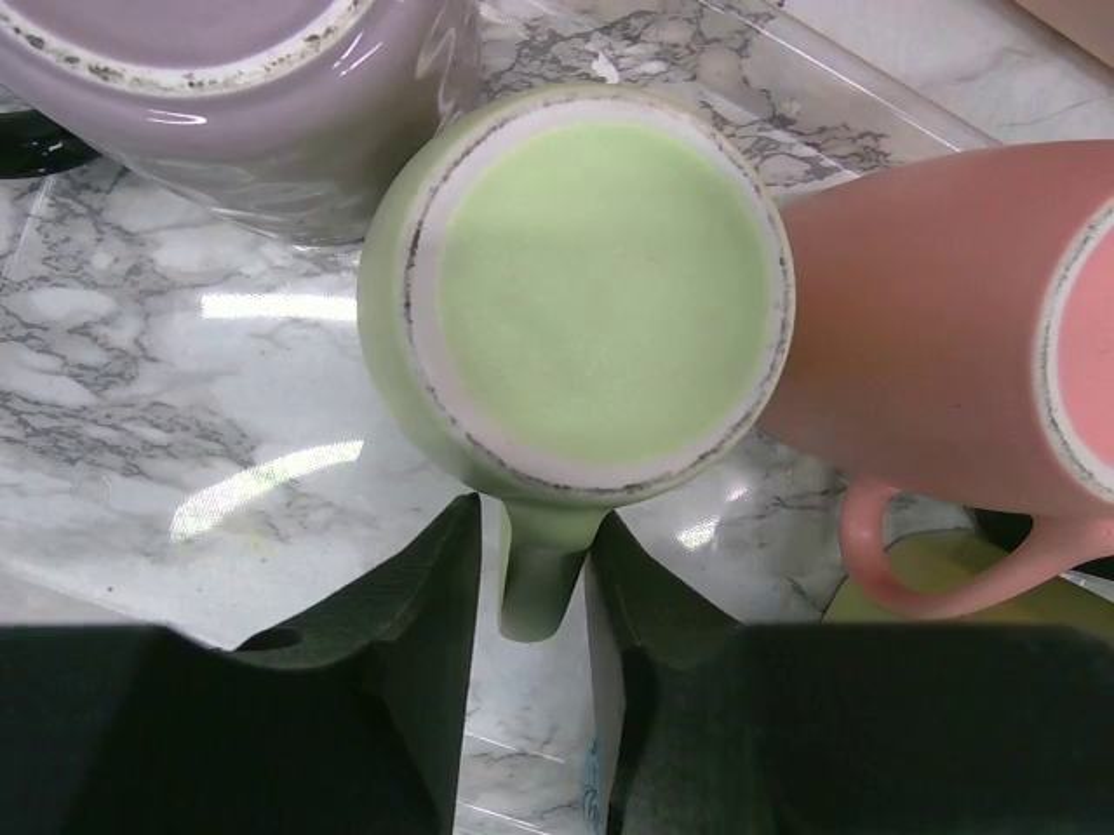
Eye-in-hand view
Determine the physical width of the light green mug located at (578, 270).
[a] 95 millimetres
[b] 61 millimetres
b
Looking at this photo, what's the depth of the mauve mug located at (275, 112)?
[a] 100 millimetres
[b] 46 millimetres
a
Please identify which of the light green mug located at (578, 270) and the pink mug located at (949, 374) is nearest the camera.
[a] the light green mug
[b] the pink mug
a
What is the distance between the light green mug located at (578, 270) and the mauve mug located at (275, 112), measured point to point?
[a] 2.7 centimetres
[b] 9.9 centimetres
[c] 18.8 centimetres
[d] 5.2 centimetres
d
